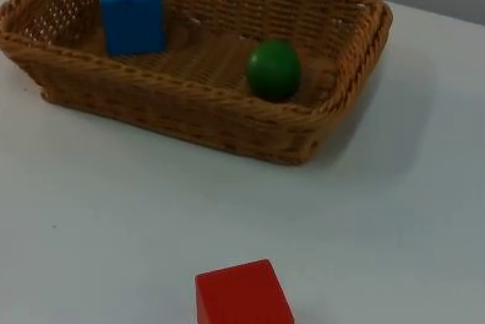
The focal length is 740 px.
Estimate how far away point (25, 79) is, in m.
0.645
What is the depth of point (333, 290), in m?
0.497
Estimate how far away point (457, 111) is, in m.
0.621
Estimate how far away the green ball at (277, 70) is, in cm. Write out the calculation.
Physical span ~ 4.2 cm
Edge pixels: (246, 70), (300, 70)
Span in the image = 300 - 246 = 54 px
Distance from the camera = focal length * physical span / span in the image = 740 * 4.2 / 54 = 57.6 cm
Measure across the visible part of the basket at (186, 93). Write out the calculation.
Physical span ~ 29.0 cm
Edge pixels: (2, 6), (363, 87)
Span in the image = sqrt((363 - 2)**2 + (87 - 6)**2) = 370 px
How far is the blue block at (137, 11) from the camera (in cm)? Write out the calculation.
Physical span ~ 4.8 cm
Edge pixels: (102, 15), (162, 9)
Span in the image = sqrt((162 - 102)**2 + (15 - 9)**2) = 60 px
Distance from the camera = focal length * physical span / span in the image = 740 * 4.8 / 60 = 59.2 cm
